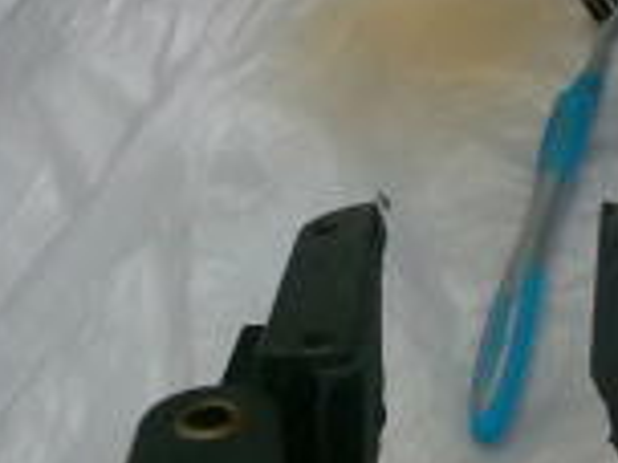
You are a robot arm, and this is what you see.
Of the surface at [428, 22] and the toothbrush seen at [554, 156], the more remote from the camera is the surface at [428, 22].
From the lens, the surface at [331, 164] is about 0.280 m away.
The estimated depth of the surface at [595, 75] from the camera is 0.276 m.
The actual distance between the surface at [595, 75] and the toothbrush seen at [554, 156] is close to 0.036 m.
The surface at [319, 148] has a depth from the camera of 0.285 m.
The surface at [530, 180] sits 0.261 m from the camera.
